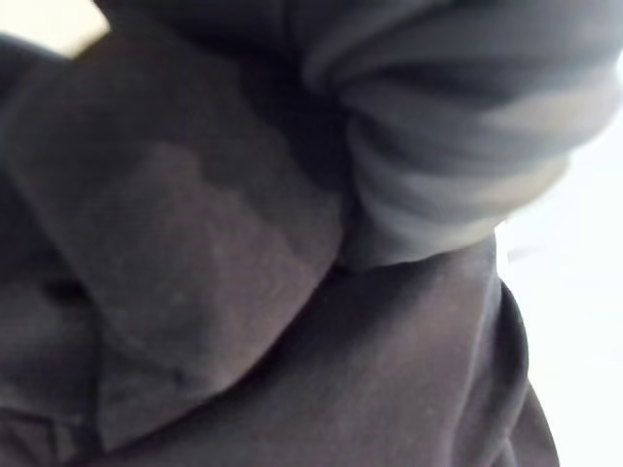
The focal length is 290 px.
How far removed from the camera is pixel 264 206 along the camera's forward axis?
0.070m

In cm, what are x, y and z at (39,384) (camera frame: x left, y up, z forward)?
(8.0, -4.0, 8.3)

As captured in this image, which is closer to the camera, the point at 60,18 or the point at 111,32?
the point at 111,32

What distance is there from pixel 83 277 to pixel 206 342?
31 mm

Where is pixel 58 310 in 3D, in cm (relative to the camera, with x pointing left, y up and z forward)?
(7.0, -1.8, 7.9)

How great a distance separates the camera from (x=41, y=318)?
0.079 m

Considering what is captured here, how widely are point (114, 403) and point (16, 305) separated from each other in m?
0.040

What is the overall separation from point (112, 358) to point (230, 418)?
3.3cm

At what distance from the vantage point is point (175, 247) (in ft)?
0.213

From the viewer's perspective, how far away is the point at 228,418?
0.238 ft

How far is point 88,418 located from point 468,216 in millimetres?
115

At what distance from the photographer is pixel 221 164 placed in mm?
67

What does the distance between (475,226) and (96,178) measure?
90mm

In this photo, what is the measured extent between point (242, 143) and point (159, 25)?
0.030 metres

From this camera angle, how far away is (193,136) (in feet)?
0.218

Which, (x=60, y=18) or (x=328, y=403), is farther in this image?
(x=60, y=18)

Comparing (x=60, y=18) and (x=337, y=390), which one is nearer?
(x=337, y=390)

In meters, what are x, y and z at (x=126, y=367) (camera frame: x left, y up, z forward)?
(0.047, -0.030, 0.071)

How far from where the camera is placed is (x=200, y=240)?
0.217ft

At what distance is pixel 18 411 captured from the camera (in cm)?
8.7

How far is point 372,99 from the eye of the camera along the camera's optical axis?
5.8 centimetres
